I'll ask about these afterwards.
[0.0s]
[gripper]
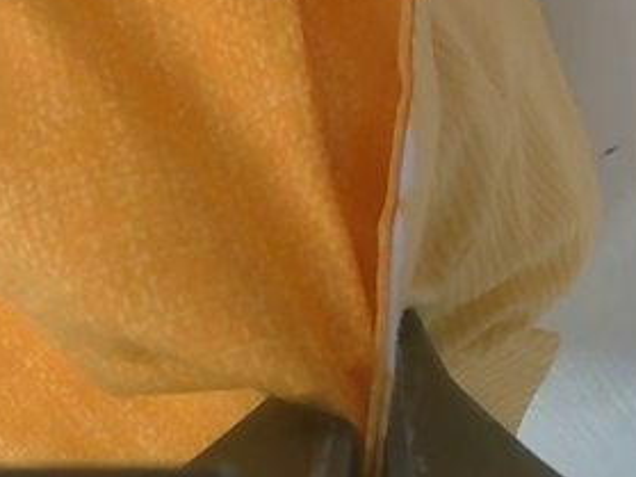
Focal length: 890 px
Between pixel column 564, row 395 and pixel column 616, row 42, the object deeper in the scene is pixel column 564, row 395.
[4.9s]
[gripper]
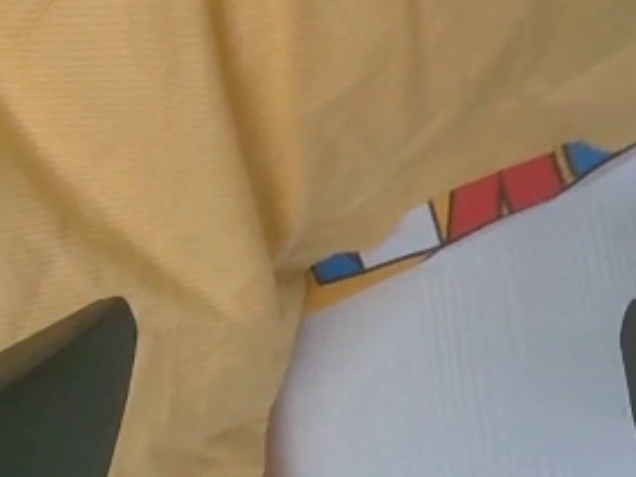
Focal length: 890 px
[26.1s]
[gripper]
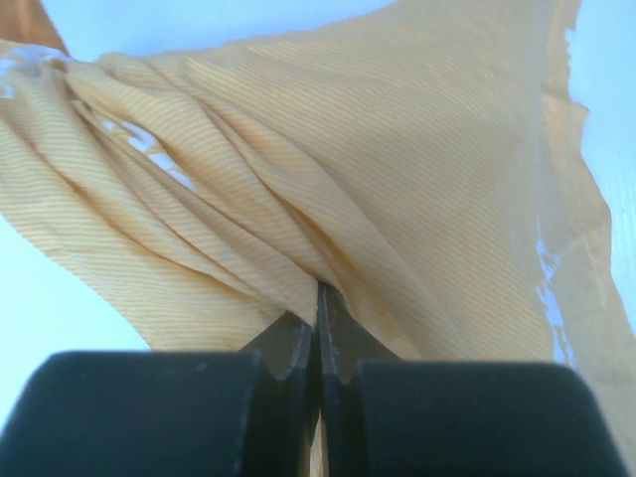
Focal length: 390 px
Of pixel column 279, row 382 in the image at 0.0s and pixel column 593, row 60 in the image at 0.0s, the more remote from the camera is pixel column 593, row 60 in the image at 0.0s.
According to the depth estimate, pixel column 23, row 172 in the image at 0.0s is 5 in from the camera.
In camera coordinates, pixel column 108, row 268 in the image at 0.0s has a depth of 4 in.
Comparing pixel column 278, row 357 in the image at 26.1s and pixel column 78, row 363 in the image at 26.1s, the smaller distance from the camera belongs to pixel column 78, row 363 in the image at 26.1s.
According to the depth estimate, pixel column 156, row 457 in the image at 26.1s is 1 in from the camera.
